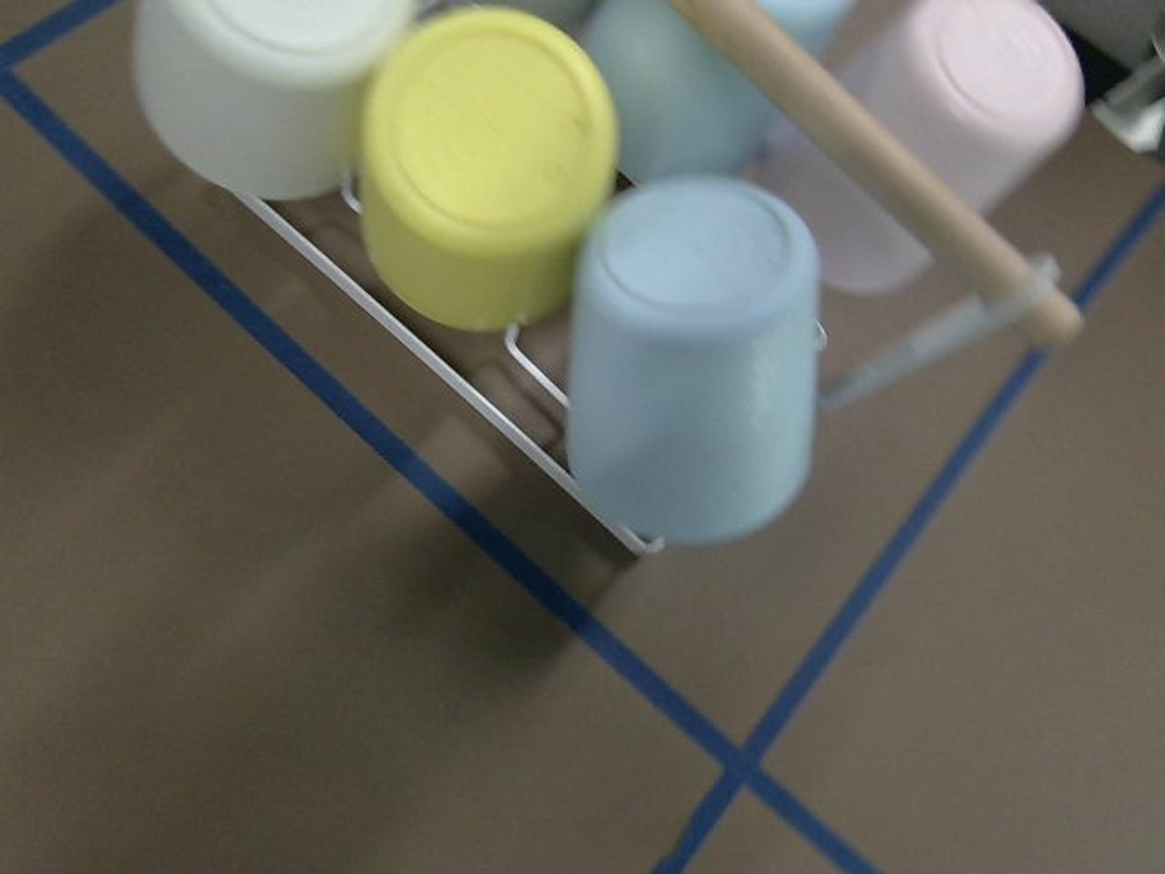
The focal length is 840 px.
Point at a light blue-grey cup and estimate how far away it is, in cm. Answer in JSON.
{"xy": [694, 328], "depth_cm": 19.1}
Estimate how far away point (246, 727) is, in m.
0.292
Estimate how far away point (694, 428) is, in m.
0.205
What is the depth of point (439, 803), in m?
0.303
